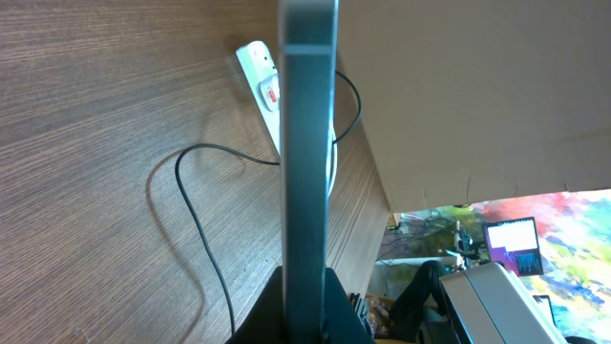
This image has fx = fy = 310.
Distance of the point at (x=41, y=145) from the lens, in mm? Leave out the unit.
242
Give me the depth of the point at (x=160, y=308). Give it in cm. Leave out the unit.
30.2
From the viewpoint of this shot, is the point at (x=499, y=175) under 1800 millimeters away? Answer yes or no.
Yes
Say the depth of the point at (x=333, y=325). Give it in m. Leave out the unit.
0.061
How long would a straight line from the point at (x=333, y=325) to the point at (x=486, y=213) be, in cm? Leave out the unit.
258.7
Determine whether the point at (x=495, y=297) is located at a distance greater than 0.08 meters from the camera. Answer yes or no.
Yes
